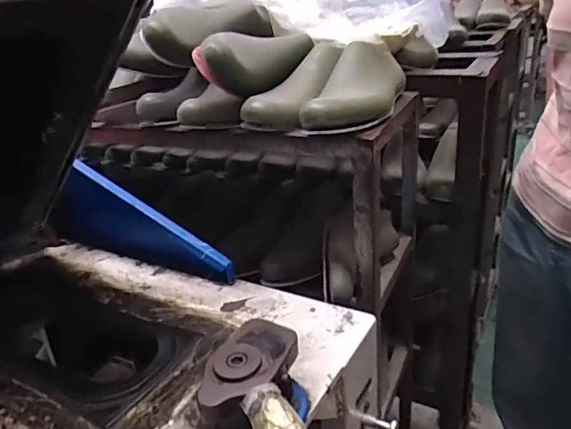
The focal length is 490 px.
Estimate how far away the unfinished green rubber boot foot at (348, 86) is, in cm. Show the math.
Edge pixels: (376, 43), (313, 130)
Real span: about 14.0 cm
Apparent span = sqrt((376 - 313)^2 + (130 - 43)^2) = 107 px
Depth = focal length * real span / apparent span = 490 * 14.0 / 107 = 64.1 cm
